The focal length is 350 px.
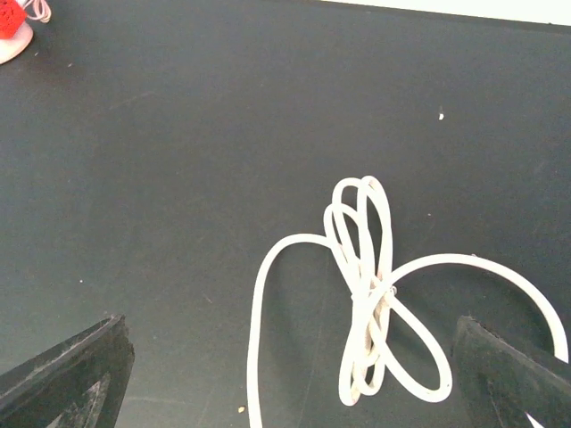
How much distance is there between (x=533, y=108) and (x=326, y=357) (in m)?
0.300

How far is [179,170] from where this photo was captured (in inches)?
14.92

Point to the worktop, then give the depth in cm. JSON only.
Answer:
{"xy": [178, 178], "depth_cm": 37.4}

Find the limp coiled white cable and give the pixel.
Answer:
[366, 294]

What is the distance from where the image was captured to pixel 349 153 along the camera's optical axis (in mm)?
345

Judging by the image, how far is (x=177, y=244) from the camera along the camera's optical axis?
0.337 m

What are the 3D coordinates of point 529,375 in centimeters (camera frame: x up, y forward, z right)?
(-3.0, 6.5, 4.7)

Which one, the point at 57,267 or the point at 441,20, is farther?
the point at 441,20

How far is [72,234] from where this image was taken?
368mm

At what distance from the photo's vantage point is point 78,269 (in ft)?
1.139

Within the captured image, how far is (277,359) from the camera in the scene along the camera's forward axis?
27.2cm

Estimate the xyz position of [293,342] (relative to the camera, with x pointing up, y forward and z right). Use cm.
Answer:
(-10.1, 27.5, 0.9)

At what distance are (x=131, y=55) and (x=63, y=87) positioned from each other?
0.349 feet

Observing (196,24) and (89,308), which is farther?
(196,24)

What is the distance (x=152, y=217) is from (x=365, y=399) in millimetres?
258

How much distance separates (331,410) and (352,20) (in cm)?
42.9

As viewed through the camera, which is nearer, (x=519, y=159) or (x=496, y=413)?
(x=496, y=413)

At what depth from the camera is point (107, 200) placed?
1.249ft

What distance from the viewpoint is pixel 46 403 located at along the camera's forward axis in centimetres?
6.4
